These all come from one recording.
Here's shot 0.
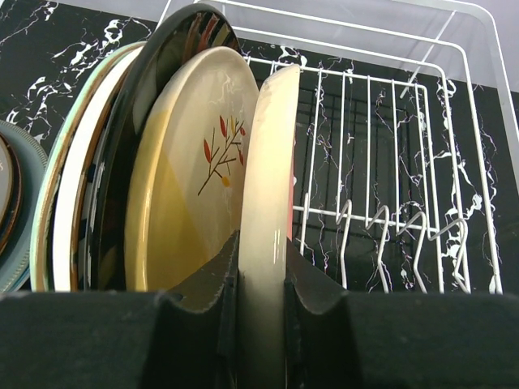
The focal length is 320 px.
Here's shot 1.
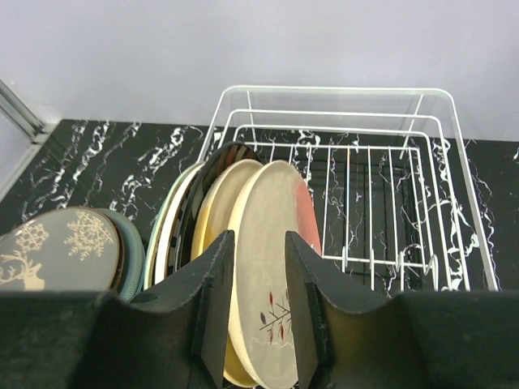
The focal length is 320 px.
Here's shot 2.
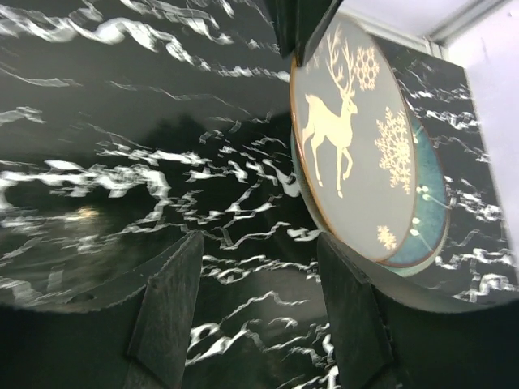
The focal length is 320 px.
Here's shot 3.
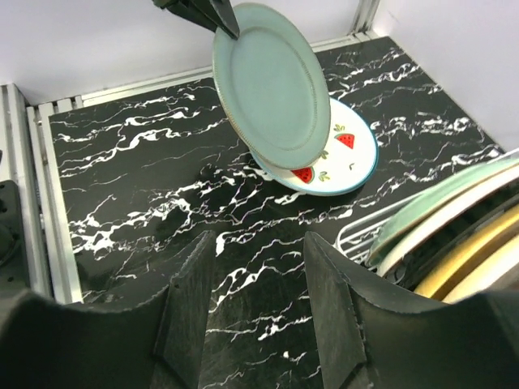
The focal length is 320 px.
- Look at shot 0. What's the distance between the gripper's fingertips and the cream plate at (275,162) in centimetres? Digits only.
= 5.9
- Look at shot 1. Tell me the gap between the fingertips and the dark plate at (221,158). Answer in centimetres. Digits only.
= 13.4
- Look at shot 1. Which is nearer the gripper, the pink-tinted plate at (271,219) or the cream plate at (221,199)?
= cream plate
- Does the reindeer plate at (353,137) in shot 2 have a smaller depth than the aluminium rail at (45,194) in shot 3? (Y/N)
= Y.
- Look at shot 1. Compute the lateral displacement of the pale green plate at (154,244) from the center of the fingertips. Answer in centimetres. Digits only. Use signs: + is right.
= -7.8
